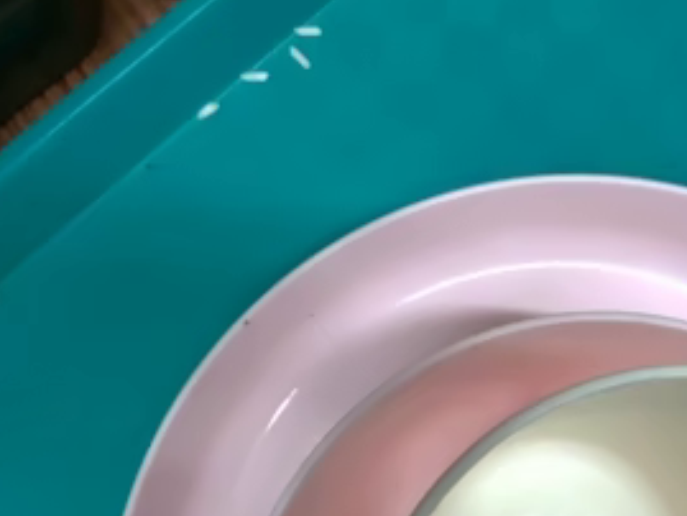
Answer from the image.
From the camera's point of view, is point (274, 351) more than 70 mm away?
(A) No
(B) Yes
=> (B) Yes
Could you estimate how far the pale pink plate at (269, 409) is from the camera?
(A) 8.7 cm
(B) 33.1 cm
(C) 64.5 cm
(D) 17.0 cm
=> (D) 17.0 cm
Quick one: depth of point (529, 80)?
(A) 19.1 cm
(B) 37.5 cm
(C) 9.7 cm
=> (A) 19.1 cm
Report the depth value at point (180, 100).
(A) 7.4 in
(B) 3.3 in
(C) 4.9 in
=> (A) 7.4 in
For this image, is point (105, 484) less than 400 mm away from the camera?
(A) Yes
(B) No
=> (A) Yes
